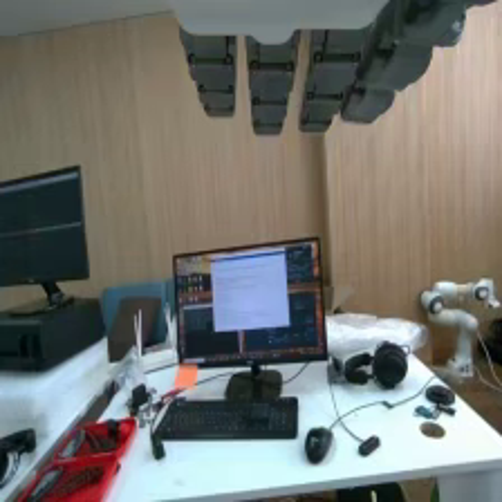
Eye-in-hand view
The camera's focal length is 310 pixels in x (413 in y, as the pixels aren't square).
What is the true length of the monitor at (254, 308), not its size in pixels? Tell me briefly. 52.9 cm or so.
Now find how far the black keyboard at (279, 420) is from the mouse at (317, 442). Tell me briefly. 15.9 cm
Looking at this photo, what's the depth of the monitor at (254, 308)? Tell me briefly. Estimated at 109.5 cm.
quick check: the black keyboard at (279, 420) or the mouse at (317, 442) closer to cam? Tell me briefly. The mouse, I think.
